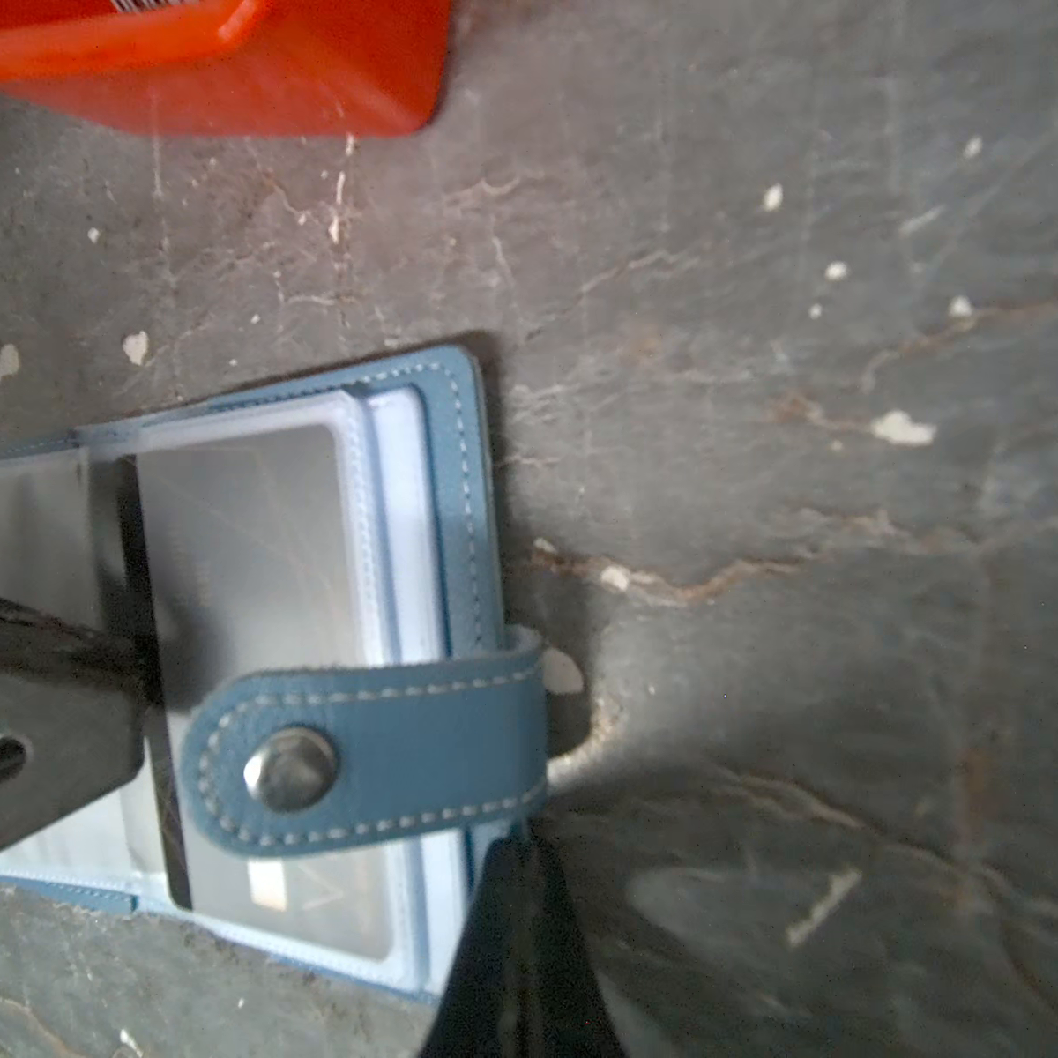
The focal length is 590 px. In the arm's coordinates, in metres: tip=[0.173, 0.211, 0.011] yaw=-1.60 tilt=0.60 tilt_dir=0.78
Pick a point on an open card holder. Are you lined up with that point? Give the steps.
Open card holder: at (463, 477)
Spot straight below the gripper: (528, 854)
Offset right in the image ≈ -0.007 m
Offset up in the image ≈ 0.058 m
Image right, in the arm's axes = (cos(yaw), sin(yaw)) = (cos(-1.60), sin(-1.60)) = (-0.029, -1.000)
Image up, in the arm's axes = (-sin(yaw), cos(yaw)) = (1.000, -0.029)
Move = offset right * image right + offset up * image up = -0.007 * (-0.029, -1.000) + 0.058 * (1.000, -0.029) = (0.058, 0.005) m
New position = tip + move = (0.173, 0.211) + (0.058, 0.005) = (0.231, 0.216) m
Distance to move = sqrt(0.058^2 + 0.005^2) = 0.058 m
Lined up (within 0.02 m)? 0.058 >= 0.02, so no
